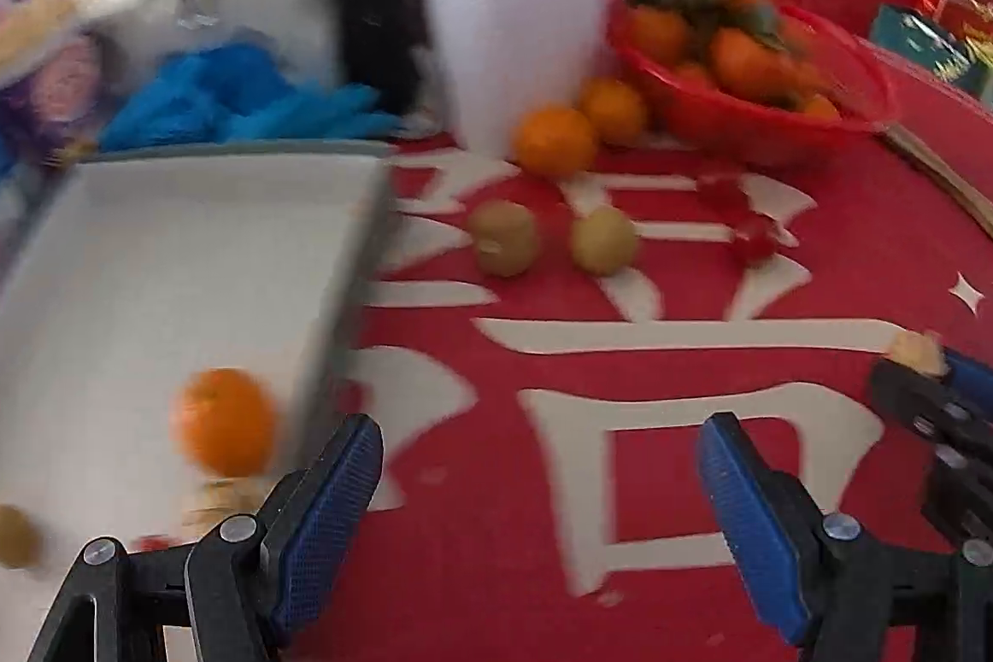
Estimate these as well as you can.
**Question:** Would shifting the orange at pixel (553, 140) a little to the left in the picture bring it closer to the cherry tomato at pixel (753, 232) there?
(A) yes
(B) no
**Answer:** (B)

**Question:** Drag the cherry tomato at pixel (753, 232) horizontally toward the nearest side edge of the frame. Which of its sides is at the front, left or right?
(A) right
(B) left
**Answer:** (A)

